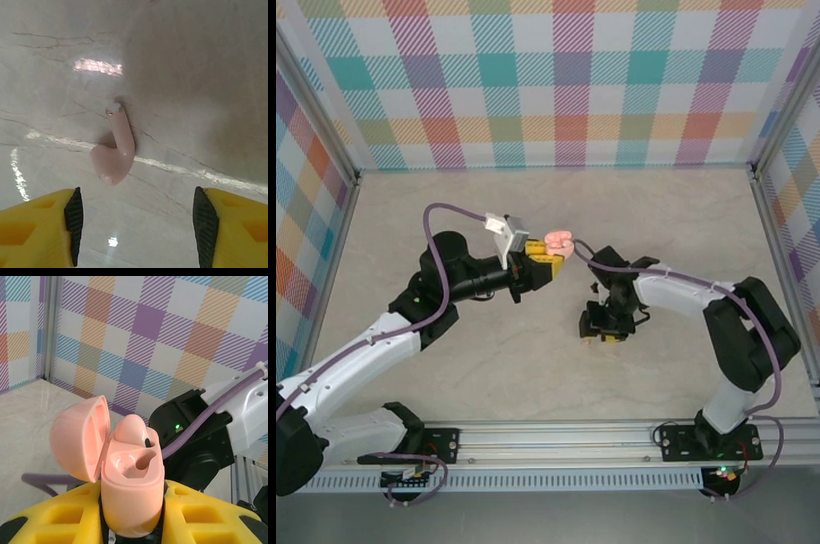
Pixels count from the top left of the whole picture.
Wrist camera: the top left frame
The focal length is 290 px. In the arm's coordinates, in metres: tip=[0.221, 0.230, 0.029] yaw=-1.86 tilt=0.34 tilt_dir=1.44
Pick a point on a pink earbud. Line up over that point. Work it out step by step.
Pink earbud: pixel (114, 157)
Where the gripper would land: (153, 163)
Offset right in the image ≈ -0.014 m
Offset up in the image ≈ 0.004 m
Image right, in the arm's axes = (cos(yaw), sin(yaw)) = (cos(-1.86), sin(-1.86)) = (-0.285, -0.958)
Image up, in the arm's axes = (-sin(yaw), cos(yaw)) = (0.958, -0.285)
Move = offset right · image right + offset up · image up = -0.014 · (-0.285, -0.958) + 0.004 · (0.958, -0.285) = (0.008, 0.012) m
Target = tip + move = (0.221, 0.230) + (0.008, 0.012) = (0.229, 0.242) m
Length of the move = √(0.008² + 0.012²) = 0.014 m
Lined up before moving (within 0.02 m)? 0.014 < 0.02, so yes
